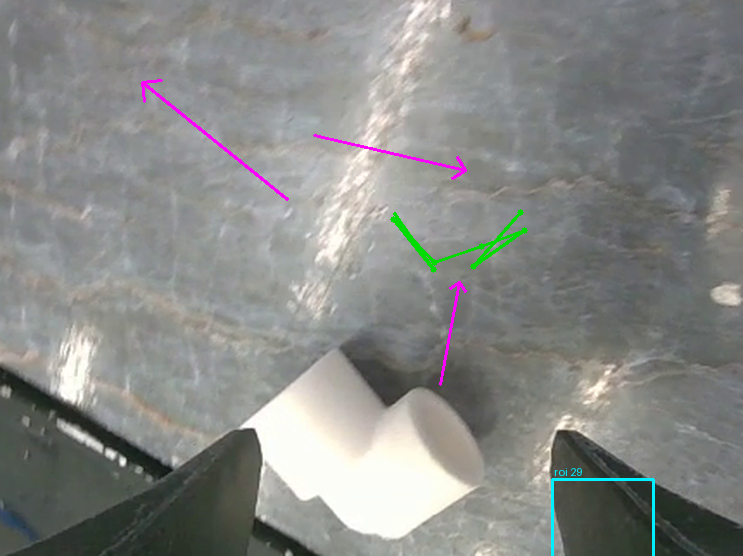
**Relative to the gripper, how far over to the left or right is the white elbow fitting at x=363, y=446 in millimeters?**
left by 12 mm

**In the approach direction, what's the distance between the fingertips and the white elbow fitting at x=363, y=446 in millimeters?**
roughly 22 mm

